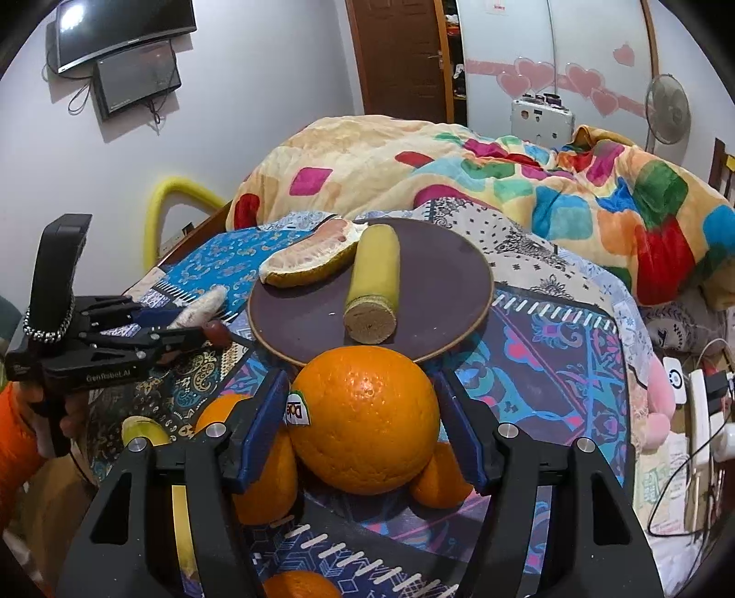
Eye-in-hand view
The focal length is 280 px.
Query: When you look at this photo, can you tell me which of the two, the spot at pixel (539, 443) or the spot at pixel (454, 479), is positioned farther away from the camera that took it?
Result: the spot at pixel (454, 479)
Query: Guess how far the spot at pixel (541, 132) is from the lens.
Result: 1.061 m
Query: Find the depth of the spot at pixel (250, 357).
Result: 0.199 m
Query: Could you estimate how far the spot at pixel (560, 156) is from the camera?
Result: 0.665 m
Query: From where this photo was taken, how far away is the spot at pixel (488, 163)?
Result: 0.549 m
